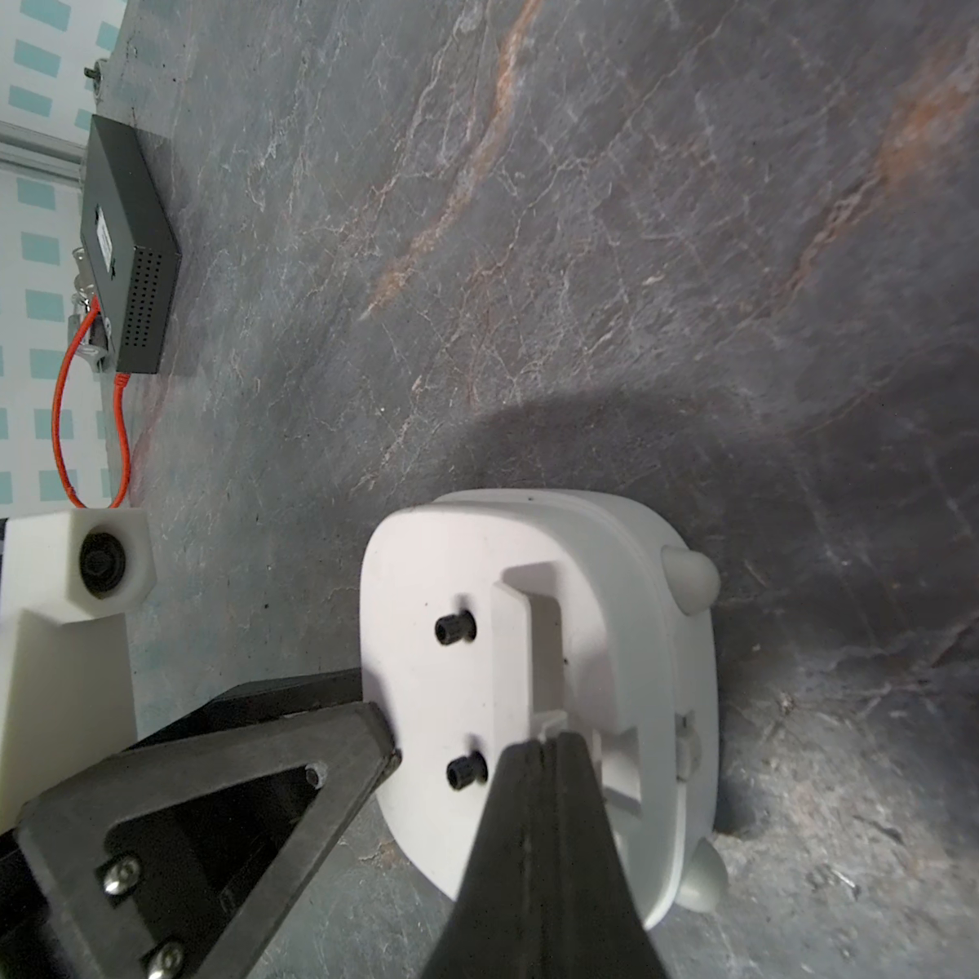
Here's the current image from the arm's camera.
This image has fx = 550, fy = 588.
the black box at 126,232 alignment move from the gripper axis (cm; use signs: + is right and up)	-28.0, 5.9
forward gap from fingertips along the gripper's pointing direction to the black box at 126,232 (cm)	32.8
